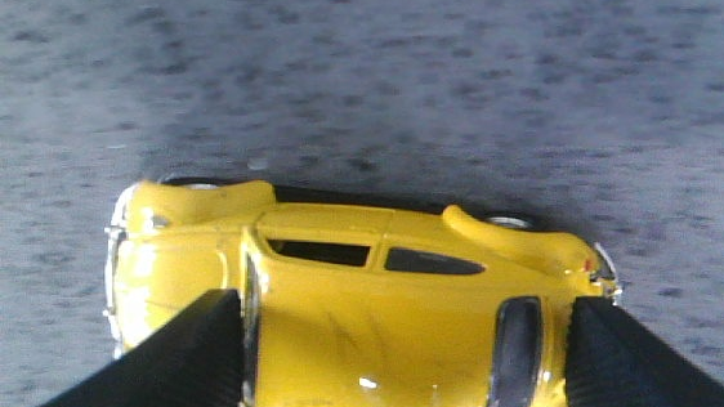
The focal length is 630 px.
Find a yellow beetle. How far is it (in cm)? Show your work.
Location: (407, 329)
Endpoints: (107, 287), (565, 345)
Size in the image = √((565 - 107)² + (345 - 287)²) = 462 px
Actual size ≈ 8.8 cm
Distance from the camera = focal length · actual size / size in the image = 630 · 8.8 / 462 = 12.0 cm
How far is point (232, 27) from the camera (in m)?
0.15
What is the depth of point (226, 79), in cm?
14.9
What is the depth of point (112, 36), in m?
0.15
